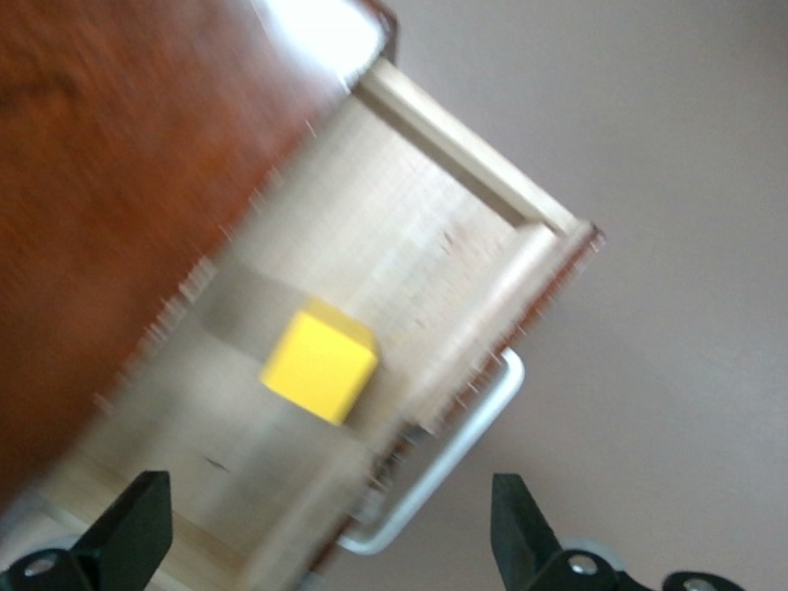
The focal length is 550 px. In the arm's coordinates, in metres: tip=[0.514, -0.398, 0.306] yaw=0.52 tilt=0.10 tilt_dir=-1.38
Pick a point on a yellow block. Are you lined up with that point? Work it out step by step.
Yellow block: pixel (324, 359)
Where the gripper would land: (356, 351)
Gap right in the picture ≈ -0.019 m
Gap up in the picture ≈ -0.004 m
Picture right, in the arm's axes = (cos(yaw), sin(yaw)) = (cos(0.52), sin(0.52)) = (0.868, 0.497)
Picture up, in the arm's axes = (-sin(yaw), cos(yaw)) = (-0.497, 0.868)
Move = gap right · picture right + gap up · picture up = -0.019 · (0.868, 0.497) + (-0.004) · (-0.497, 0.868) = (-0.015, -0.013) m
Goal = tip + move = (0.514, -0.398) + (-0.015, -0.013) = (0.499, -0.411) m
Length of the move = √((-0.015)² + (-0.013)²) = 0.01985 m
Lined up (within 0.02 m)? 0.01985 < 0.02, so yes
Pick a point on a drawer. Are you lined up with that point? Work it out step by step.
Drawer: pixel (398, 221)
Where the gripper would land: (356, 351)
Gap right in the picture ≈ 0.025 m
Gap up in the picture ≈ 0.068 m
Picture right, in the arm's axes = (cos(yaw), sin(yaw)) = (cos(0.52), sin(0.52)) = (0.868, 0.497)
Picture up, in the arm's axes = (-sin(yaw), cos(yaw)) = (-0.497, 0.868)
Move = gap right · picture right + gap up · picture up = 0.025 · (0.868, 0.497) + 0.068 · (-0.497, 0.868) = (-0.012, 0.071) m
Goal = tip + move = (0.514, -0.398) + (-0.012, 0.071) = (0.502, -0.327) m
Length of the move = √((-0.012)² + 0.071²) = 0.072 m
Lined up (within 0.02 m)? 0.072 ≥ 0.02, so no
